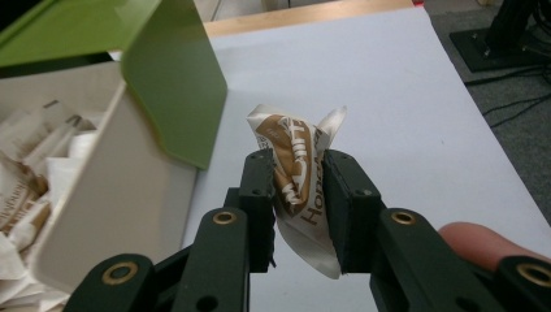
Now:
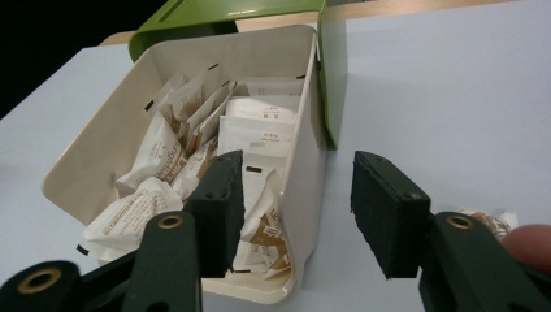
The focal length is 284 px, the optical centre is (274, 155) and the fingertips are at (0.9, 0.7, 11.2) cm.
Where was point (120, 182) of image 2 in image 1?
out of view
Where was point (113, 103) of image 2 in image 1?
out of view
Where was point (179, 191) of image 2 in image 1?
[15, 240]
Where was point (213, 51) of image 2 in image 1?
[45, 89]
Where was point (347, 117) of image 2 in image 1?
[223, 133]
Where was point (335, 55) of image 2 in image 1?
[184, 78]
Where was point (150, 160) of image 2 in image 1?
out of view
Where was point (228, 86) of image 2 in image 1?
[70, 123]
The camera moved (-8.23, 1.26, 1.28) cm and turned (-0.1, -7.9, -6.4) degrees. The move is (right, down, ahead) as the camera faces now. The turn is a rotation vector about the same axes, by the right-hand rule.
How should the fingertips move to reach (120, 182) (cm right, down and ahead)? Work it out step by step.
Same point in image 1: out of view, so can't triangulate
Depth ≈ 18.6 cm
Right of the camera = (x - centre x) * depth / focal length = (120 - 274) * 18.6 / 284 = -10.1 cm
Down from the camera = (y - centre y) * depth / focal length = (182 - 155) * 18.6 / 284 = 1.8 cm
From the fingertips = (right, down, depth) - fingertips = (-10.1, 1.8, 18.6) - (0.9, 0.7, 11.2) = (-11.0, 1.1, 7.4) cm
Is that point where the fingertips would close? no
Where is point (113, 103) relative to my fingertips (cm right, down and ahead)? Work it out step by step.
Same point in image 1: out of view, so can't triangulate
Depth ≈ 18.5 cm
Right of the camera = (x - centre x) * depth / focal length = (113 - 274) * 18.5 / 284 = -10.5 cm
Down from the camera = (y - centre y) * depth / focal length = (103 - 155) * 18.5 / 284 = -3.4 cm
From the fingertips = (right, down, depth) - fingertips = (-10.5, -3.4, 18.5) - (0.9, 0.7, 11.2) = (-11.4, -4.1, 7.3) cm
Is that point where the fingertips would close? no
